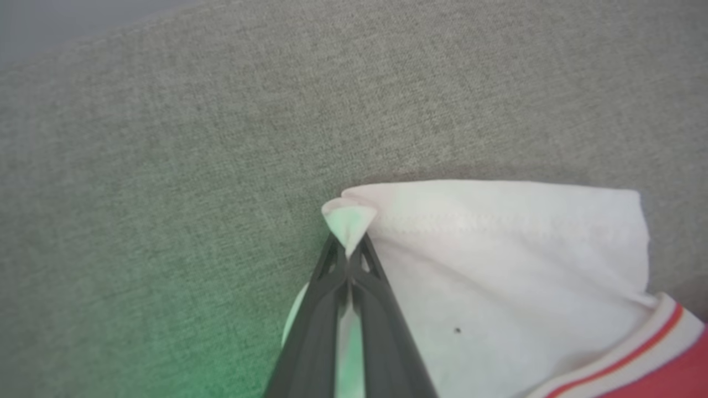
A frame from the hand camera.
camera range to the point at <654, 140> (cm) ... 11
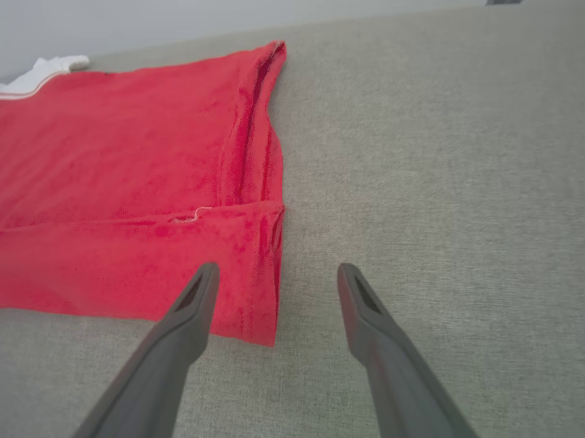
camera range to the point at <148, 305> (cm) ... 19
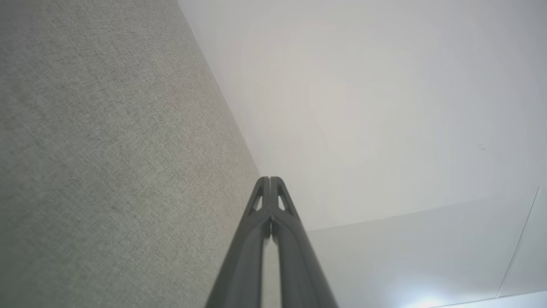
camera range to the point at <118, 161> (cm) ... 16
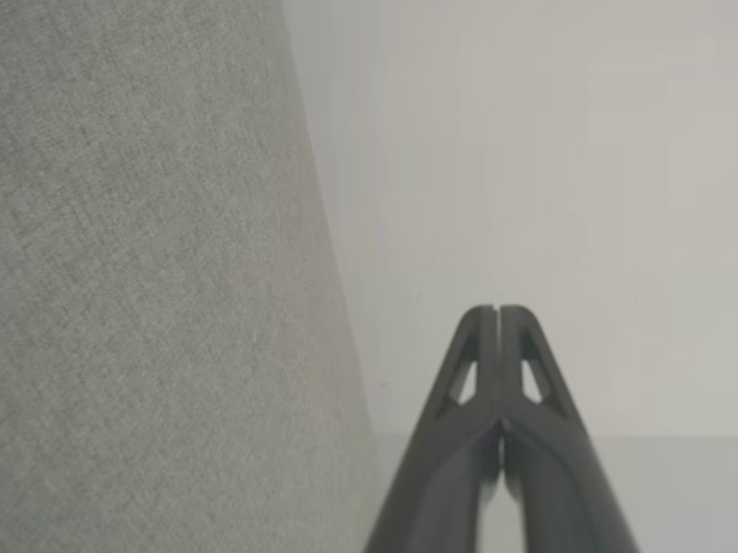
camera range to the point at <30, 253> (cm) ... 18
